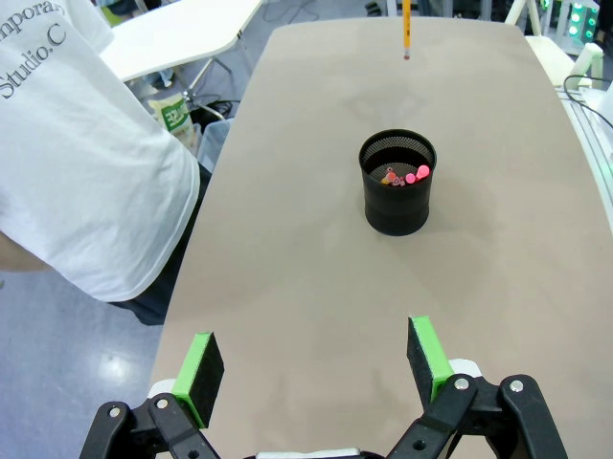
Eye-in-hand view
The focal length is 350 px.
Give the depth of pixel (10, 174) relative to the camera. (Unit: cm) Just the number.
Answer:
33.0
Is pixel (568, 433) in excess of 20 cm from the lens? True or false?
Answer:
True
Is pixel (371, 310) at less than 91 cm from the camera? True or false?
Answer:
True
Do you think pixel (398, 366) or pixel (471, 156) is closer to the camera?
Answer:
pixel (398, 366)
